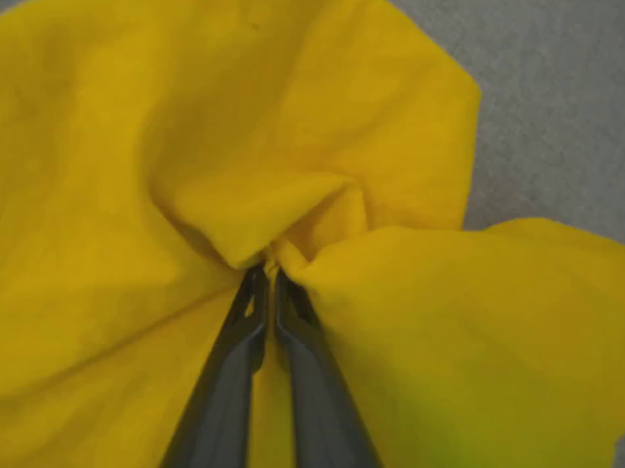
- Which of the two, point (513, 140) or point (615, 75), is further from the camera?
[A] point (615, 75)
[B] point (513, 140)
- [A] point (615, 75)
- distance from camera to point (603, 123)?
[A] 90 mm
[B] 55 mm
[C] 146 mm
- [C] 146 mm
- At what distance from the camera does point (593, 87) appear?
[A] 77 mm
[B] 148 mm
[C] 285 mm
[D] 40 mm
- [B] 148 mm
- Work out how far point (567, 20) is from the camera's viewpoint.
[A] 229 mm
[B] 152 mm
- [B] 152 mm
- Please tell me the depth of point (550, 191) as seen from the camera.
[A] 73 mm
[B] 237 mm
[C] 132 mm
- [C] 132 mm
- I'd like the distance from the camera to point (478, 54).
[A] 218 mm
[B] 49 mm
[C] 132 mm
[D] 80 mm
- [C] 132 mm
